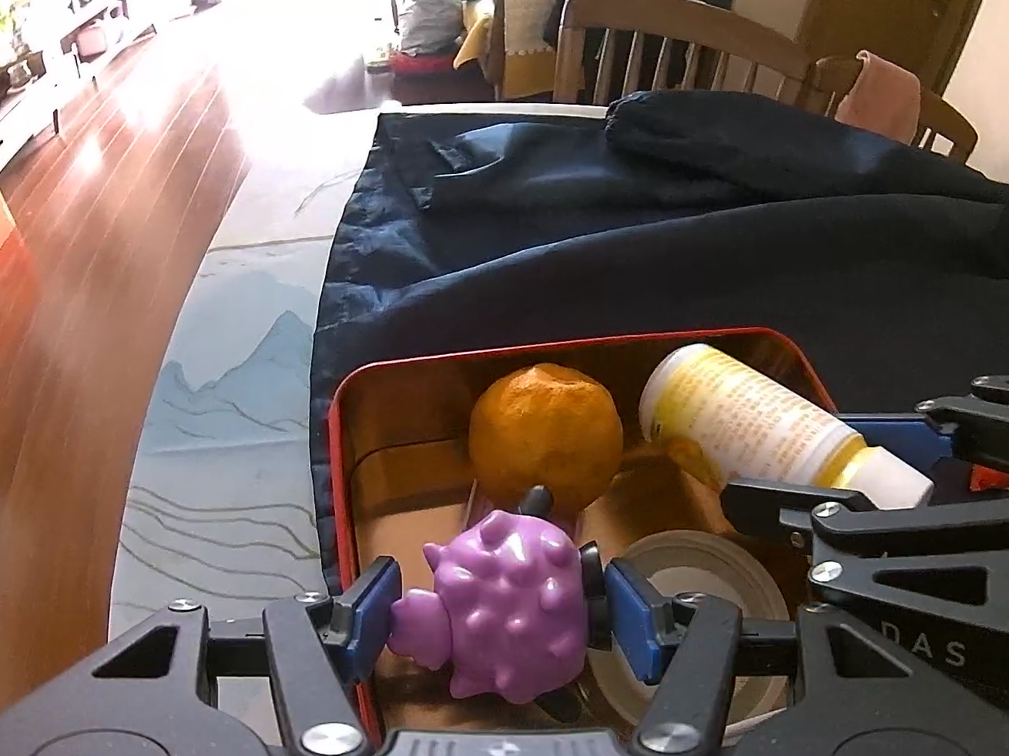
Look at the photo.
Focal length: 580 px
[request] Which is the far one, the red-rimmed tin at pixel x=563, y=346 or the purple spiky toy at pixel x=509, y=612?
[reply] The red-rimmed tin is more distant.
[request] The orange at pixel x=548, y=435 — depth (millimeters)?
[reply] The camera is 182 mm from the orange at pixel x=548, y=435.
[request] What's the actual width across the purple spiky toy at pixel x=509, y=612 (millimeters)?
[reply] The purple spiky toy at pixel x=509, y=612: about 45 mm.
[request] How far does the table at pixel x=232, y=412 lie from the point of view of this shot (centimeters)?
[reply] About 24.9 cm.
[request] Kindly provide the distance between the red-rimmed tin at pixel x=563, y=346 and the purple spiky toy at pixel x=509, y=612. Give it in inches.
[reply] Roughly 4.1 in in a straight line.
